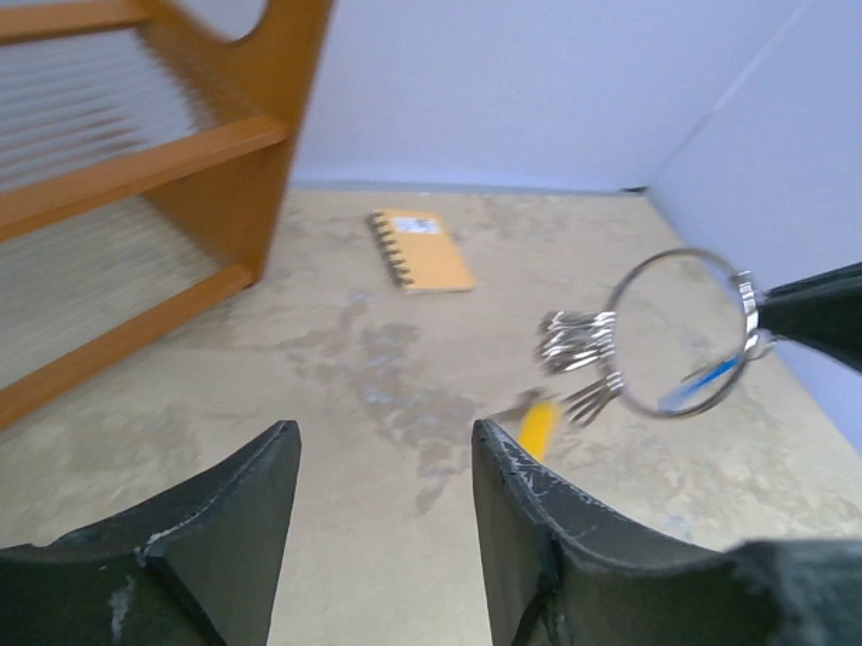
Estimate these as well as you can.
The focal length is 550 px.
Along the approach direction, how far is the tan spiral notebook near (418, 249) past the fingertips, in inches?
Approx. 14.0 inches.
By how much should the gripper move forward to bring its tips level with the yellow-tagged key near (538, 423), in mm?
Approx. 191 millimeters.
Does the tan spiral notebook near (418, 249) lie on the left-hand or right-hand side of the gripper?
Right.
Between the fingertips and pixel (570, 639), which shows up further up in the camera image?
The fingertips.
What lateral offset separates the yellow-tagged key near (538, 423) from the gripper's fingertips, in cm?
Right by 11.9 centimeters.
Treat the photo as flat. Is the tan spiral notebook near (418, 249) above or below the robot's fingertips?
Above.
